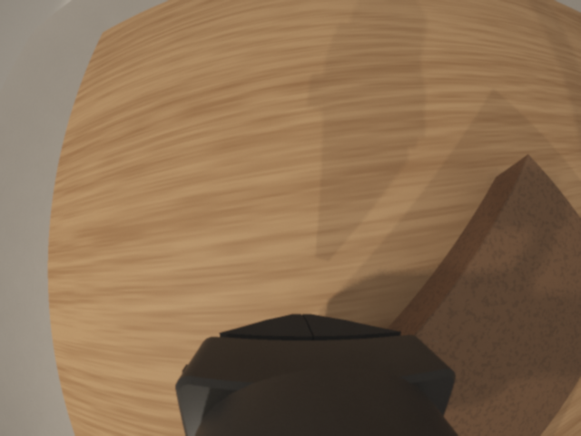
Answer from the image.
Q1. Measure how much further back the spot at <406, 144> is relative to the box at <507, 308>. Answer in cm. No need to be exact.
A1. 8 cm

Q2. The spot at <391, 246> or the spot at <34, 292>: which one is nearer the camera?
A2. the spot at <391, 246>

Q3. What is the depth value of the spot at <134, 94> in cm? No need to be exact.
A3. 25 cm

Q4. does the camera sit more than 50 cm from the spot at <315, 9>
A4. nope

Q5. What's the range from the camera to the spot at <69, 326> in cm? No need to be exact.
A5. 20 cm

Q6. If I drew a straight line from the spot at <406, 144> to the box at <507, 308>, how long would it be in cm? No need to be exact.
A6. 14 cm

